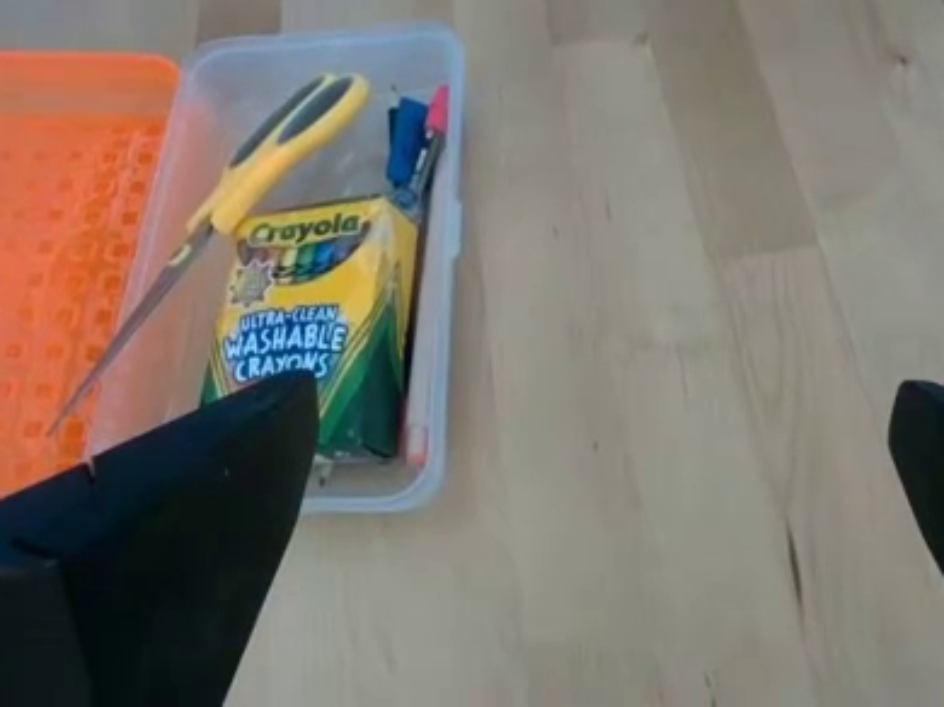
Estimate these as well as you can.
**Question:** In the camera's view, which direction should the gripper travel to reach the yellow-handled scissors, left or right?
**Answer:** left

**Question:** If the left half of the photo were blacked out, could you still see the yellow-handled scissors?
**Answer:** no

